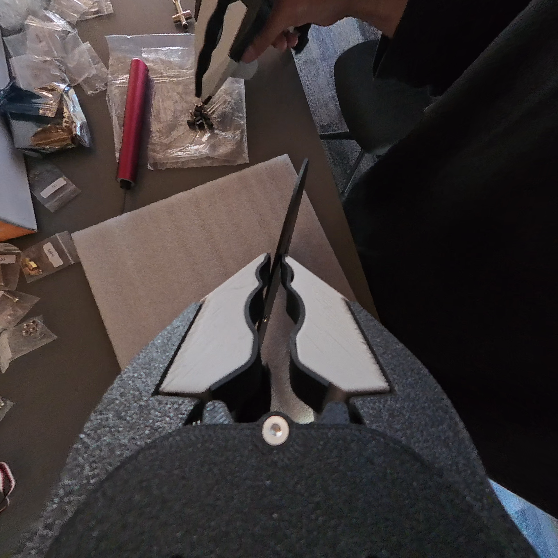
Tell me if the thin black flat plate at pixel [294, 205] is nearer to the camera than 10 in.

Yes

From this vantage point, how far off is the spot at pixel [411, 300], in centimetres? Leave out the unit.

26

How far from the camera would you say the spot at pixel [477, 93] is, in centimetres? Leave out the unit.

20

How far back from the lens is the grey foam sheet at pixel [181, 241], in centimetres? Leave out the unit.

28

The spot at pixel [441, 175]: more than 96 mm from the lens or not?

Yes

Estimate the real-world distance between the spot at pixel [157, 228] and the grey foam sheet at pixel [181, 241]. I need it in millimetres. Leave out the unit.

33

